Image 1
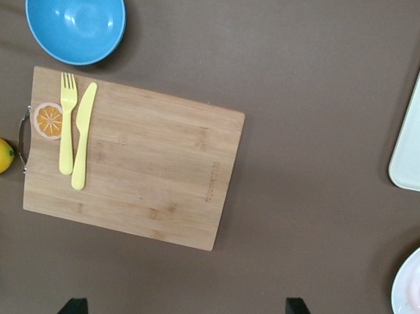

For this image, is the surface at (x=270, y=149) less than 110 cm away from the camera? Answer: Yes
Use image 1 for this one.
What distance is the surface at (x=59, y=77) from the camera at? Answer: 51.8 cm
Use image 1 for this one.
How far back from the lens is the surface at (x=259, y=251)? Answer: 57.5 cm
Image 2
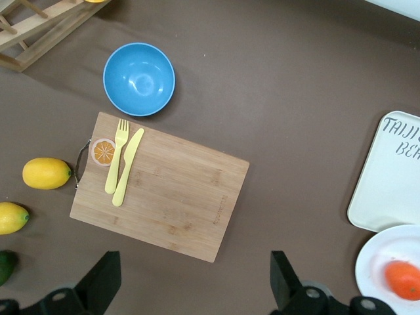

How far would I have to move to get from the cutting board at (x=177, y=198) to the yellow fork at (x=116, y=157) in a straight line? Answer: 15.4 cm
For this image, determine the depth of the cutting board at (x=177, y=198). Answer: 54.6 cm
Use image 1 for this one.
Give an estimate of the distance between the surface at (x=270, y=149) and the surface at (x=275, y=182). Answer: 5.4 cm
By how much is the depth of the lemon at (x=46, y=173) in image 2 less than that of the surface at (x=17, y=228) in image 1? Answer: 8.7 cm
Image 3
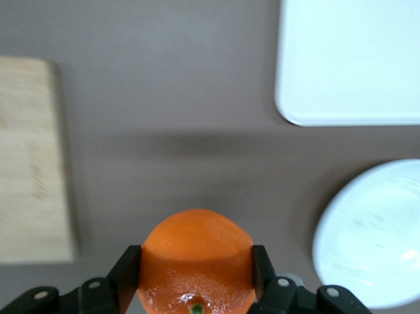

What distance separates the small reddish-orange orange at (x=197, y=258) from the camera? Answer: 13.7 cm
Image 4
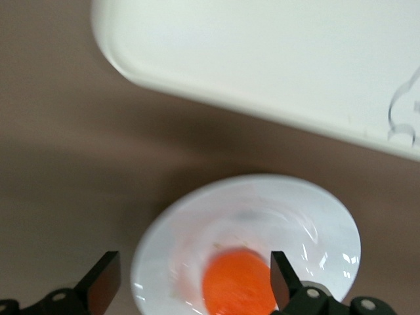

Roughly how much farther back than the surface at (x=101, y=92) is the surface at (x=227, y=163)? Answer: 3.6 cm
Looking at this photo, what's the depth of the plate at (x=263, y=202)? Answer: 25.1 cm
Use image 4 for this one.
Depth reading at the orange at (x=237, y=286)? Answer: 23.1 cm
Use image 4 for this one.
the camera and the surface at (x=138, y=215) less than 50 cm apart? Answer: Yes
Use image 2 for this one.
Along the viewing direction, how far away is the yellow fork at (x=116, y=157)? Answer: 52.7 cm
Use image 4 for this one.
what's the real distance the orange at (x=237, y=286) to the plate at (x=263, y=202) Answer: 8.0 cm
